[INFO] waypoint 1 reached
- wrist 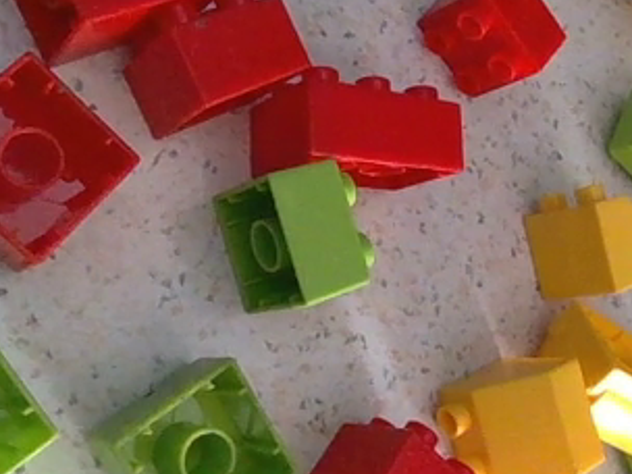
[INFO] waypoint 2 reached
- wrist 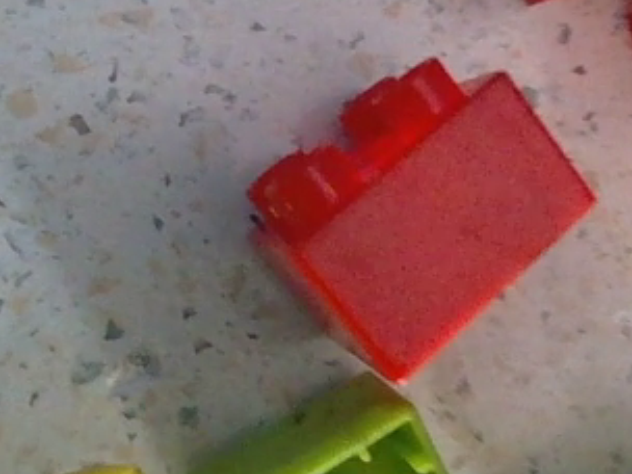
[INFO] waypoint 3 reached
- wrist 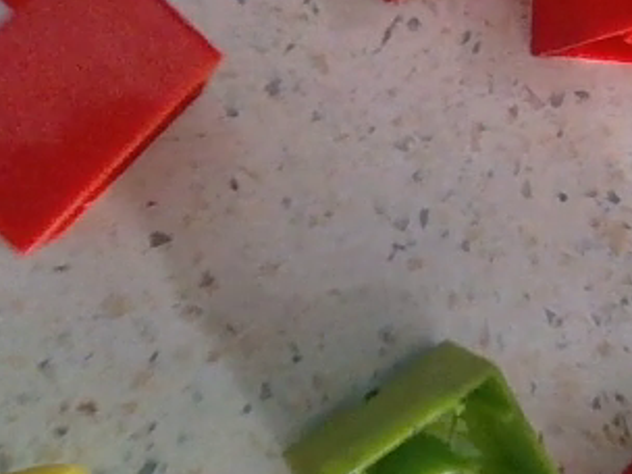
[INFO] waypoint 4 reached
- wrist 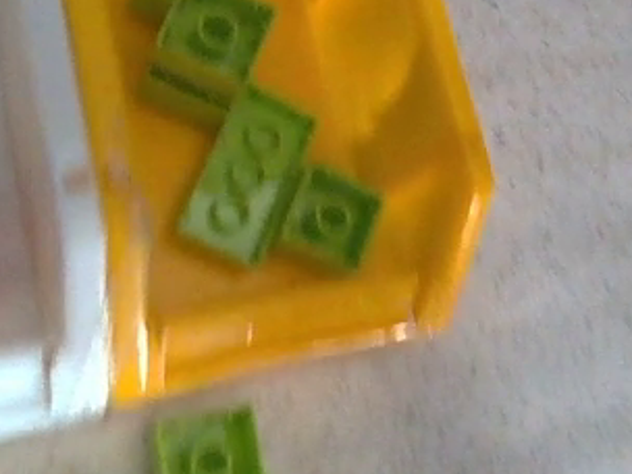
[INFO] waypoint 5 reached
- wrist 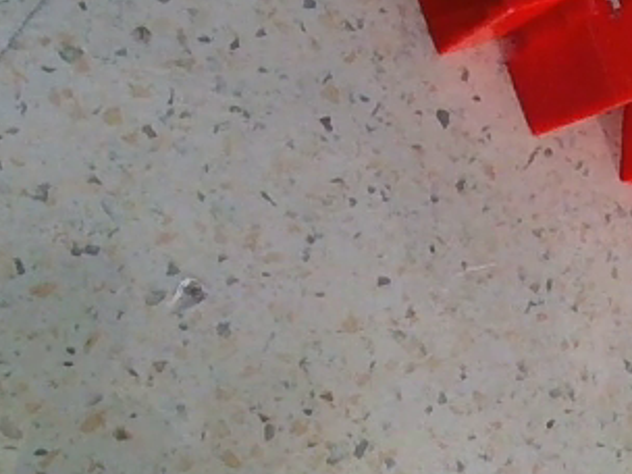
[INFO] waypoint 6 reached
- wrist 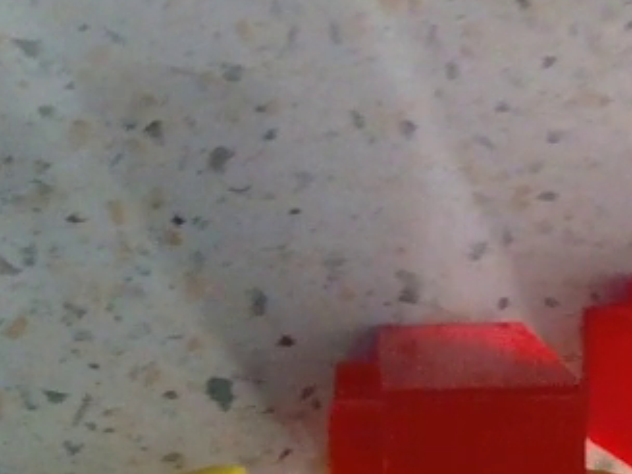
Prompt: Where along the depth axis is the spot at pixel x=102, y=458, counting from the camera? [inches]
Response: 3.9

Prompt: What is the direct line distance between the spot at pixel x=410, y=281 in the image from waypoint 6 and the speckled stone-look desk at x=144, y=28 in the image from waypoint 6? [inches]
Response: 1.8

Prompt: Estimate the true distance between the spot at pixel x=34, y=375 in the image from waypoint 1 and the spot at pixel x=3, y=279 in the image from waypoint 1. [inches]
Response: 0.9

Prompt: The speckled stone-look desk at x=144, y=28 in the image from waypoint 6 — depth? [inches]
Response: 3.8

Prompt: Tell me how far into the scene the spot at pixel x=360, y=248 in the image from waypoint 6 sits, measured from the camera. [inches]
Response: 4.1

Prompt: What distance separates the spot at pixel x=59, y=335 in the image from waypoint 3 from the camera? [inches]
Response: 4.8

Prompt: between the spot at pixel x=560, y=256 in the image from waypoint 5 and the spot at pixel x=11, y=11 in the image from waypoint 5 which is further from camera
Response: spot at pixel x=560, y=256 in the image from waypoint 5

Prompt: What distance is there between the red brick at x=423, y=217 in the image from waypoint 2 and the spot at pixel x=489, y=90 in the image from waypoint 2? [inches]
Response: 0.6

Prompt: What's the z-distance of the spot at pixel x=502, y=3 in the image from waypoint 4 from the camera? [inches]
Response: 15.0

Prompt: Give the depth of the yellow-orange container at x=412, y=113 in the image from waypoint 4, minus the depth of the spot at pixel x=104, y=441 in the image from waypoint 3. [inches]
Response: 6.1

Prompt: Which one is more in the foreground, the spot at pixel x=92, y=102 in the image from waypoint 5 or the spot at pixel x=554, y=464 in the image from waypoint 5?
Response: spot at pixel x=92, y=102 in the image from waypoint 5

